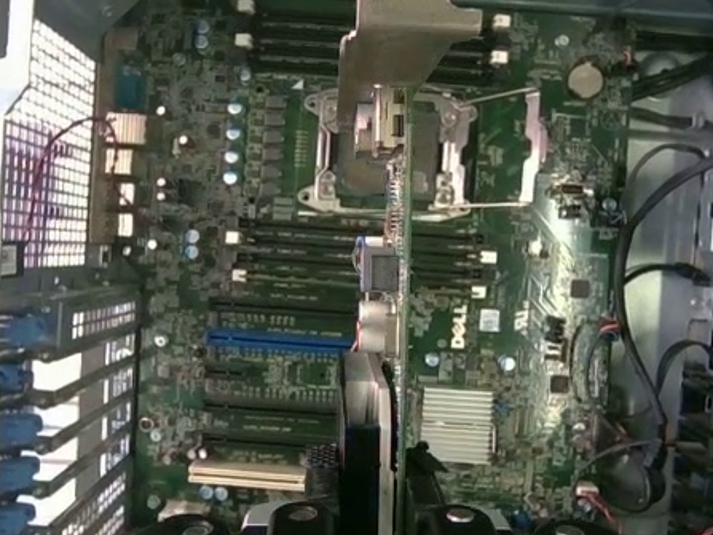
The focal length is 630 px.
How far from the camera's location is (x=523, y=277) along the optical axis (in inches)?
14.86

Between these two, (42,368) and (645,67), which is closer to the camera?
(42,368)

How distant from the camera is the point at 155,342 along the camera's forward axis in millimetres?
380

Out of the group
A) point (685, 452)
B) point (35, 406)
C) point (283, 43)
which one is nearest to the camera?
point (35, 406)

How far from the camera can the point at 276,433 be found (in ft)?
1.25

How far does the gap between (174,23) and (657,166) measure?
30.5 cm

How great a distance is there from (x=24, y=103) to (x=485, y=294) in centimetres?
25.3

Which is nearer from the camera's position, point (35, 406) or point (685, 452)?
point (35, 406)

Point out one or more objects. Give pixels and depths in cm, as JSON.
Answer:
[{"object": "motherboard", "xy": [519, 317], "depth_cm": 37.8}]

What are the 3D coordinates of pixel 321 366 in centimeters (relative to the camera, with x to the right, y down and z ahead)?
(-2.1, 6.0, 37.9)

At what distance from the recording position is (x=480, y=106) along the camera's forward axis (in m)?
0.38

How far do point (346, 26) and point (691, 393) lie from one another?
0.28 m

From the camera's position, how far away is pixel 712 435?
310mm

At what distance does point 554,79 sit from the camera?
0.38m

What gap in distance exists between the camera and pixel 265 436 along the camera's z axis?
1.245 ft

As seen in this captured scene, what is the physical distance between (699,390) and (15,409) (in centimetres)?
32.7

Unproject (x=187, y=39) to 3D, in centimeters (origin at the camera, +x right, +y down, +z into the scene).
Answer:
(-10.2, -13.7, 37.6)

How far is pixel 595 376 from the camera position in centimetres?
37.9
